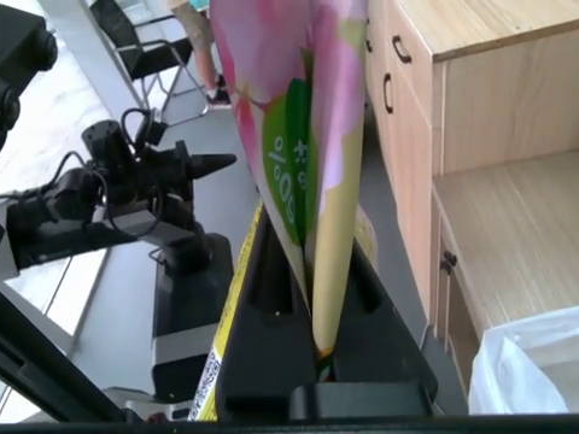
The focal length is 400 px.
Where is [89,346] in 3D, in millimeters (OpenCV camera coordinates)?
(-884, 574, 1666)

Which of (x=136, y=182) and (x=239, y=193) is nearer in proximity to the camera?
(x=136, y=182)

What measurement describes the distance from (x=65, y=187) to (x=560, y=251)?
77.1cm

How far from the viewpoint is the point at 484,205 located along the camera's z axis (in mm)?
757

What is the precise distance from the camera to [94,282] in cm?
193.2

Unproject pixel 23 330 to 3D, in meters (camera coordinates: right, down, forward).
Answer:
(-0.203, 0.087, 0.283)

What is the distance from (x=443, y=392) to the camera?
3.837 ft

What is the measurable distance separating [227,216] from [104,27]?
162.3 cm

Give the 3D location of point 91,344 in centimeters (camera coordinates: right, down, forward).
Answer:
(-88.3, 56.6, 167.6)

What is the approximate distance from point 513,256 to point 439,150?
23.4 cm

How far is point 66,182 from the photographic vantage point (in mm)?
557

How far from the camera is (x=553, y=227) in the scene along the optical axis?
686mm

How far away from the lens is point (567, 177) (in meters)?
0.75

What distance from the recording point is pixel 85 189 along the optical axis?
55.9 centimetres

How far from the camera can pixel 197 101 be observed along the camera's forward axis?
2987mm

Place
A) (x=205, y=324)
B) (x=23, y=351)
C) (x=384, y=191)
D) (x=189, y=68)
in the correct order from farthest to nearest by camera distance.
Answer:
(x=189, y=68) → (x=384, y=191) → (x=205, y=324) → (x=23, y=351)

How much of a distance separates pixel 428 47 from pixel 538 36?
0.16 meters

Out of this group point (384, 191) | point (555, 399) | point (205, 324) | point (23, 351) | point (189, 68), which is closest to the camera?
point (23, 351)

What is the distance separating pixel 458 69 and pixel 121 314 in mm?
1673

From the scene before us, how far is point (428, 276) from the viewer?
1044 millimetres

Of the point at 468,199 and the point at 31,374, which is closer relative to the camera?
the point at 31,374

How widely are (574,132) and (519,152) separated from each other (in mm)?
89

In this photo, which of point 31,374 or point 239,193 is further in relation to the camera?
point 239,193
